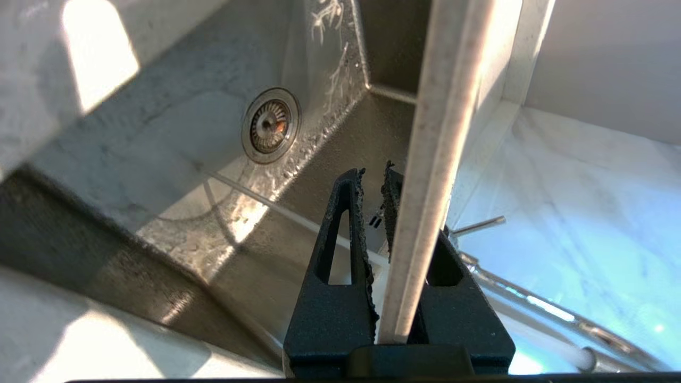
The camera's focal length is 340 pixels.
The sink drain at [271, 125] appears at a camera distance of 512 mm.
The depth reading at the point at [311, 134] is 597 mm.
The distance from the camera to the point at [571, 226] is 575 mm.
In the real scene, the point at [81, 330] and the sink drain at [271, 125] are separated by 401 mm, point to point.
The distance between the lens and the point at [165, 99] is 360 mm.
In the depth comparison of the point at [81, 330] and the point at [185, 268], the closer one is the point at [81, 330].
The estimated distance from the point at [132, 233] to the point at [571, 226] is 650 mm.
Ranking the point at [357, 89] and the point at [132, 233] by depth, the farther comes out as the point at [357, 89].
